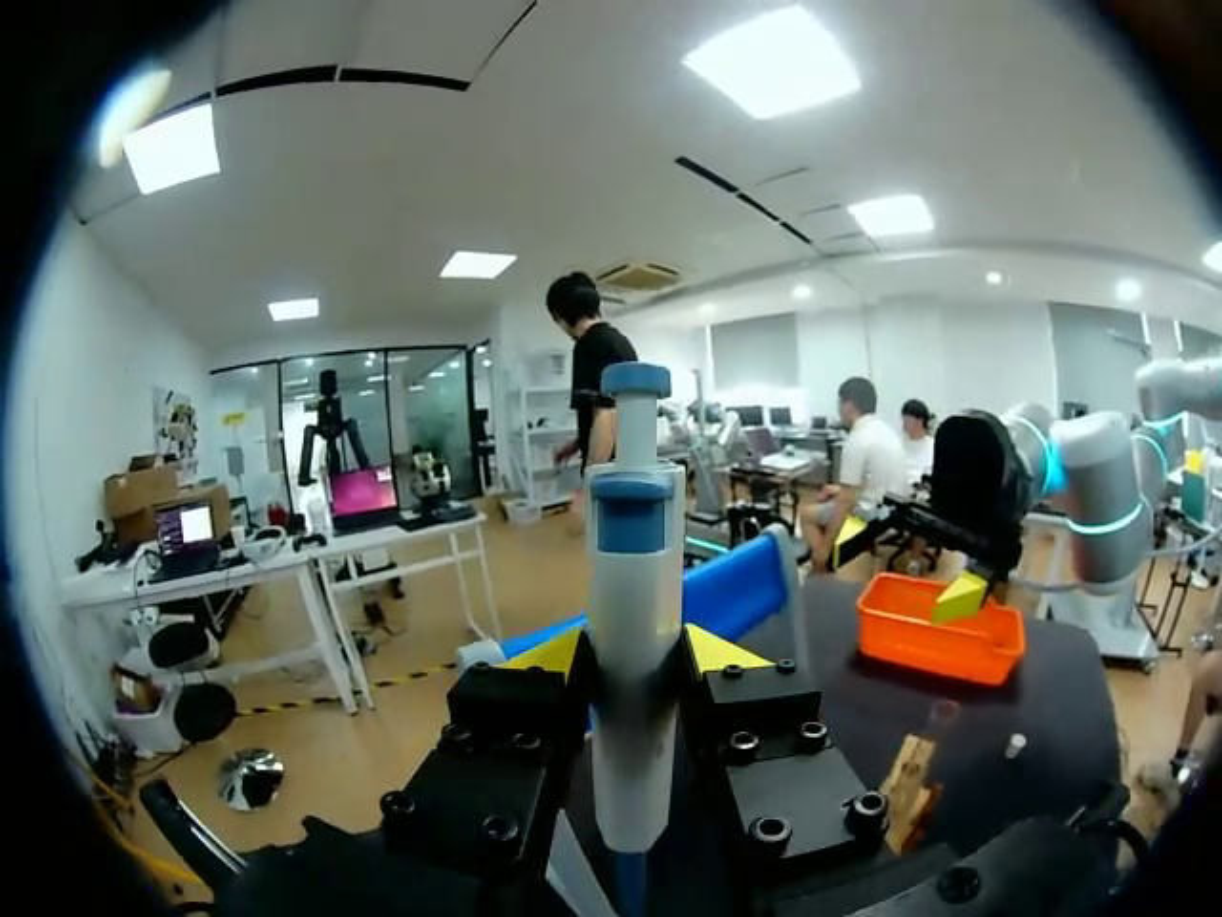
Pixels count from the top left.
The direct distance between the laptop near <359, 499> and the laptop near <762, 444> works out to ninety-eight inches.
